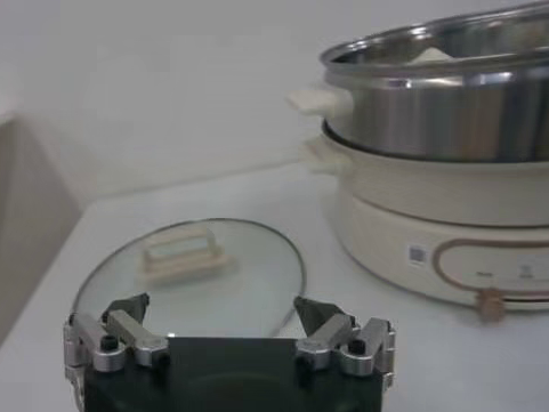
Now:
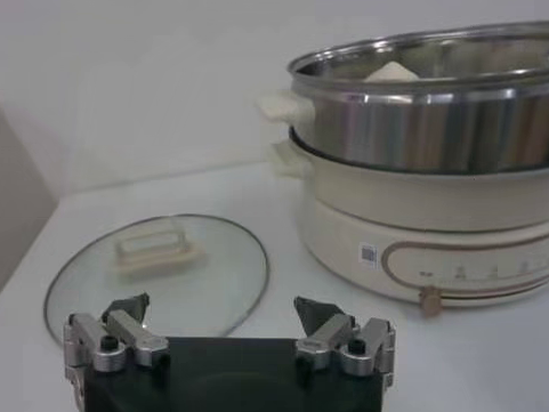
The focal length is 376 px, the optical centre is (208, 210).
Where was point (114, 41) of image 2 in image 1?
[135, 45]
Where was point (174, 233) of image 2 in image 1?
[203, 238]
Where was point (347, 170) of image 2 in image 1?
[390, 163]
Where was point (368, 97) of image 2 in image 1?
[410, 82]
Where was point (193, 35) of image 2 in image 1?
[215, 35]
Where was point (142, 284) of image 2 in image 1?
[170, 290]
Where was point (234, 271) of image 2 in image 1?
[267, 275]
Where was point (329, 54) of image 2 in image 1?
[363, 44]
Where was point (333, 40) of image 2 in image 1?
[362, 31]
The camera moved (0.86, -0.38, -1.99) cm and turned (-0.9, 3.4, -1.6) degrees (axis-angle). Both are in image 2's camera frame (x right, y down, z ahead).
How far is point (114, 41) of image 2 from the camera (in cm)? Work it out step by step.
Match in image 1: (135, 45)
Lens distortion: small
Corrected for the turn = (135, 45) rotated by (0.9, -3.4, 1.6) degrees = (116, 33)
Parallax in y = 33 - 41 = -8 px, too small to triangulate
Depth by eye ≈ 63.0 cm
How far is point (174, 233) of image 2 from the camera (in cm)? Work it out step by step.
Match in image 1: (203, 238)
Lens distortion: small
Corrected for the turn = (203, 238) rotated by (0.9, -3.4, 1.6) degrees = (180, 232)
Parallax in x = 180 - 174 = 6 px, too small to triangulate
Depth by eye ≈ 45.7 cm
